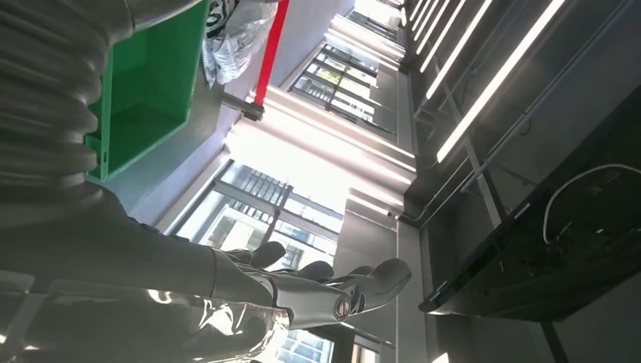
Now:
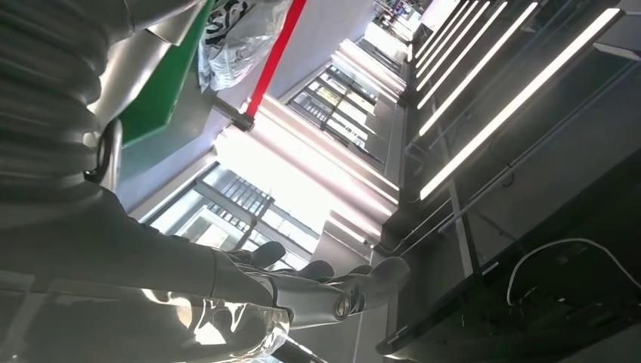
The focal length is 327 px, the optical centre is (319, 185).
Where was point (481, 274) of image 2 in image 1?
[513, 218]
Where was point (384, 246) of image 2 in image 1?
[409, 215]
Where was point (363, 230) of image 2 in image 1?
[386, 202]
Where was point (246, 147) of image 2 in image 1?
[257, 139]
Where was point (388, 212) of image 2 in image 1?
[408, 181]
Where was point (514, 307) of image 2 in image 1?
[551, 245]
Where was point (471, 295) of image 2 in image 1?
[506, 240]
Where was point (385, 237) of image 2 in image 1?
[408, 205]
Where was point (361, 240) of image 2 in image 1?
[385, 212]
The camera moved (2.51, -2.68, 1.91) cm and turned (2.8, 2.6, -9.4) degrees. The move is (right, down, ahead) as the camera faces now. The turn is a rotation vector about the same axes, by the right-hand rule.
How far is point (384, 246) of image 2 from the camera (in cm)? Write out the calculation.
In image 1: (409, 215)
Lens distortion: small
Corrected for the turn = (409, 215) rotated by (-2.8, -2.6, 9.4) degrees = (386, 244)
Disparity in x = 386 − 384 = 2 px, too small to triangulate
Depth ≈ 367.7 cm
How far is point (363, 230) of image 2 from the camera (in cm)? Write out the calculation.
In image 1: (386, 202)
Lens distortion: small
Corrected for the turn = (386, 202) rotated by (-2.8, -2.6, 9.4) degrees = (366, 227)
Disparity in x = 366 − 363 = 3 px, too small to triangulate
Depth ≈ 370.9 cm
